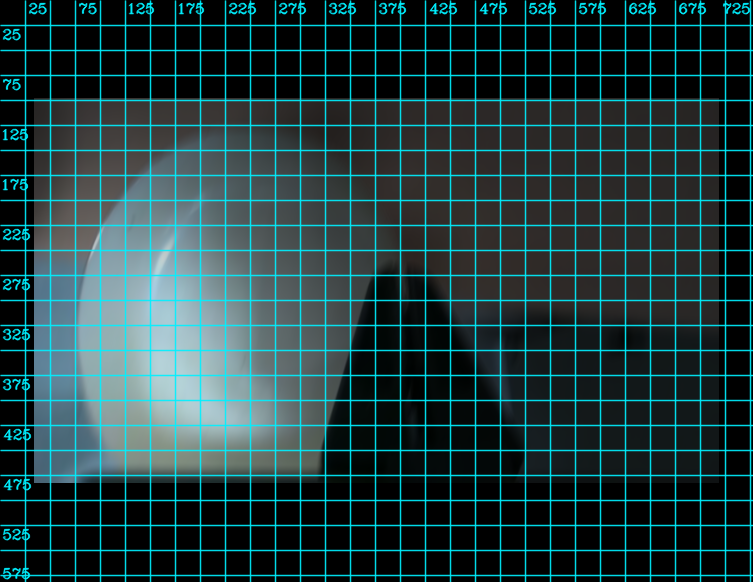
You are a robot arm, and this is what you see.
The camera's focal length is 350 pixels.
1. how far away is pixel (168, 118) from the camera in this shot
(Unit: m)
0.284 m
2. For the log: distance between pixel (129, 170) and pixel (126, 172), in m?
0.004 m
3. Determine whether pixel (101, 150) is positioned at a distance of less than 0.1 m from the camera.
no
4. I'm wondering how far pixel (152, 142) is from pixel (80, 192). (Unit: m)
0.078 m
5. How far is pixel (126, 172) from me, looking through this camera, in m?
0.286 m
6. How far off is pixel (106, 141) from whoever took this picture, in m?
0.295 m
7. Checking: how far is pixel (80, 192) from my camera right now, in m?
0.292 m
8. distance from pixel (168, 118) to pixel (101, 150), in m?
0.068 m
